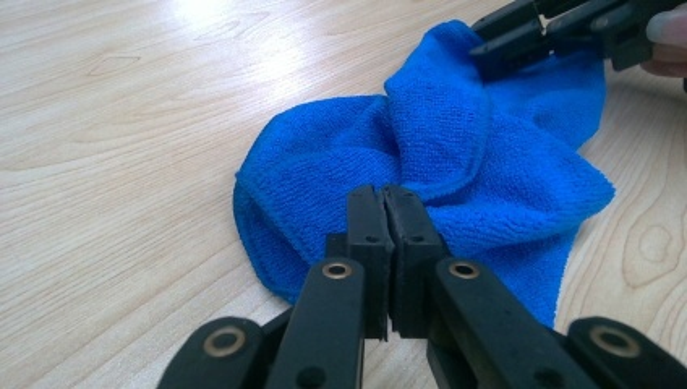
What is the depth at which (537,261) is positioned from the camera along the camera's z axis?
13.3 cm

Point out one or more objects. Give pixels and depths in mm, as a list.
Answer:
- cloth (454,154): 142 mm

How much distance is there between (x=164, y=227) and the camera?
0.154 metres

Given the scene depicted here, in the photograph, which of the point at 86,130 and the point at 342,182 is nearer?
the point at 342,182

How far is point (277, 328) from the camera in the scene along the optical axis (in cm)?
6.6

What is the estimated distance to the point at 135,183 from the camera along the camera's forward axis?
0.167 metres

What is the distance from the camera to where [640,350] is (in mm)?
52

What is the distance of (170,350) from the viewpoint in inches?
4.95

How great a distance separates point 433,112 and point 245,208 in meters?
0.091

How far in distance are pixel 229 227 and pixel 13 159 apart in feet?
0.378

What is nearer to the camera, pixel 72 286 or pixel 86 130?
pixel 72 286

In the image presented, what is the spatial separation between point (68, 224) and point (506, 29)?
0.254 m

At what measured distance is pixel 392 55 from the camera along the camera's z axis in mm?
243

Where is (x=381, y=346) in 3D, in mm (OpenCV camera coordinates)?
(14, 57, 131)

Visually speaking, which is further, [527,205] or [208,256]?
[208,256]

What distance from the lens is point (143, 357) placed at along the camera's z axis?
0.406 ft

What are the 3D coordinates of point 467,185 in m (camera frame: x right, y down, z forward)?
(0.048, -0.003, 0.137)

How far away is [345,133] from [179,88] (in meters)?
0.114
